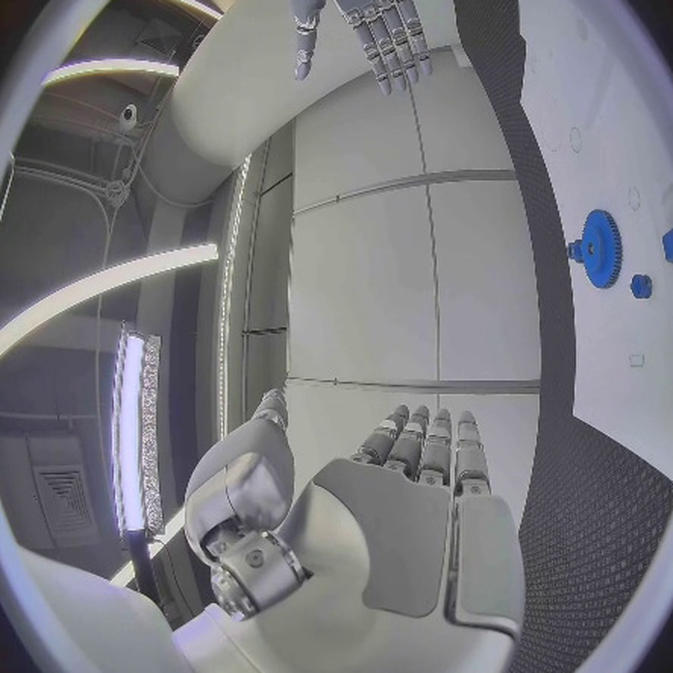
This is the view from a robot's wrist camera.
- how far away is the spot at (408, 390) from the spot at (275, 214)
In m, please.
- 1.524 m
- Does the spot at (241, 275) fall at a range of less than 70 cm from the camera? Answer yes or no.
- no
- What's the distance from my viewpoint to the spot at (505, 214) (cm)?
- 71.4 cm
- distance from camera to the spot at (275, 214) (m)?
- 1.620 m
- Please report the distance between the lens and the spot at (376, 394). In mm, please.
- 957 mm
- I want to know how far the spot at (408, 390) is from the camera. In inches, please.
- 35.1 in
